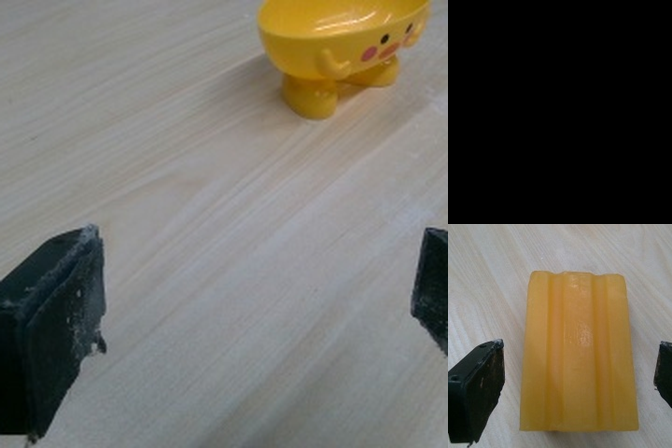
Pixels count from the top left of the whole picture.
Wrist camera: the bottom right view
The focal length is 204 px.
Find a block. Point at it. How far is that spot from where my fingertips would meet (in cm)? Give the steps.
Where the fingertips would meet: pixel (575, 347), depth ~ 11.2 cm
Block: pixel (577, 345), depth ~ 13.2 cm
Ahead = object depth - fingertip depth = 13.2 - 11.2 = 2.0 cm
Right of the fingertips ~ 0.3 cm
Down from the fingertips ~ 0.0 cm
Straight-line distance = sqrt(ahead**2 + right**2 + down**2) = sqrt(2.0**2 + 0.3**2 + 0.0**2) = 2.0 cm
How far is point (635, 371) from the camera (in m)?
0.159
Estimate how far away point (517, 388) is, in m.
0.154
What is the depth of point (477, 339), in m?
0.163
